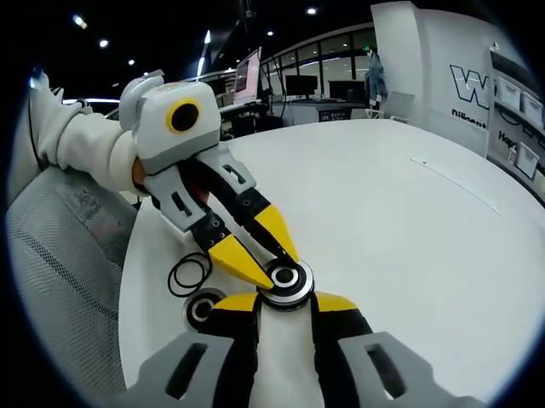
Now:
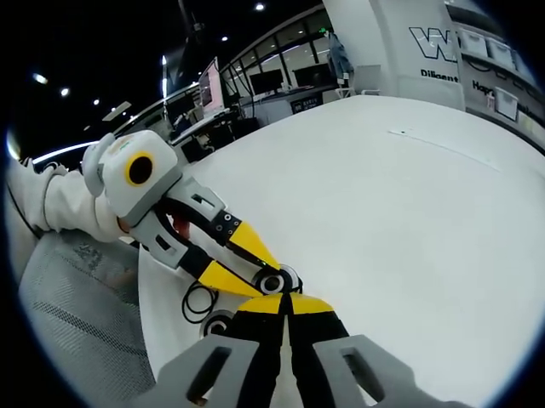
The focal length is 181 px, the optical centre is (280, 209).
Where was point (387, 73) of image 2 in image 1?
[419, 105]
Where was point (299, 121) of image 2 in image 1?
[328, 128]
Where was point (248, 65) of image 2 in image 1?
[286, 65]
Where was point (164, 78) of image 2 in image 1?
[202, 57]
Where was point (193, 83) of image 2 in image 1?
[229, 69]
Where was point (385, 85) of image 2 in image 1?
[414, 116]
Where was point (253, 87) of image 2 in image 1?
[286, 87]
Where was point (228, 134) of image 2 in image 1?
[251, 127]
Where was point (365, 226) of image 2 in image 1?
[376, 239]
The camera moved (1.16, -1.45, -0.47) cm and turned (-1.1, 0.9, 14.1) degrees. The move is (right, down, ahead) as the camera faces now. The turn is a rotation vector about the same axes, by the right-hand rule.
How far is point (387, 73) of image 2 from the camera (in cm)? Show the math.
Same point in image 1: (419, 105)
Lens distortion: too large to triangulate
Estimated depth ≈ 132.2 cm
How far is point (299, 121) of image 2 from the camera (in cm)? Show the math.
Same point in image 1: (328, 128)
Lens distortion: too large to triangulate
Estimated depth ≈ 57.3 cm
